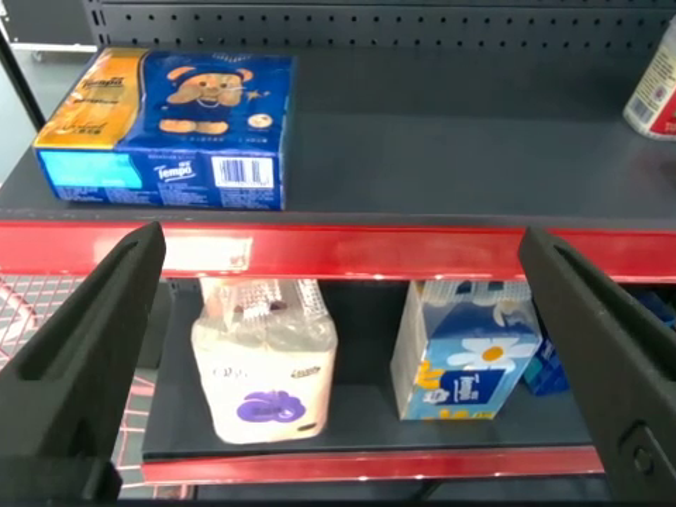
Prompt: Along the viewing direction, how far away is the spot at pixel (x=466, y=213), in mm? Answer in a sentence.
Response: From the lens, the spot at pixel (x=466, y=213) is about 359 mm away.

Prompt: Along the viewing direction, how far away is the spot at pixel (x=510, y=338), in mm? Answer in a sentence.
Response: From the lens, the spot at pixel (x=510, y=338) is about 548 mm away.

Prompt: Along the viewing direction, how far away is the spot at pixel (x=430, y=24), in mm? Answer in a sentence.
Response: From the lens, the spot at pixel (x=430, y=24) is about 521 mm away.

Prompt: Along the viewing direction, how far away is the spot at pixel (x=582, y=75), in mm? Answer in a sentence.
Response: From the lens, the spot at pixel (x=582, y=75) is about 512 mm away.

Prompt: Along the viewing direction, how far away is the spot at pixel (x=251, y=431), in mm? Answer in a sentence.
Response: From the lens, the spot at pixel (x=251, y=431) is about 639 mm away.

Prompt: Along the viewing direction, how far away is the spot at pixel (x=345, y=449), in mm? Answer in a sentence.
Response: From the lens, the spot at pixel (x=345, y=449) is about 668 mm away.

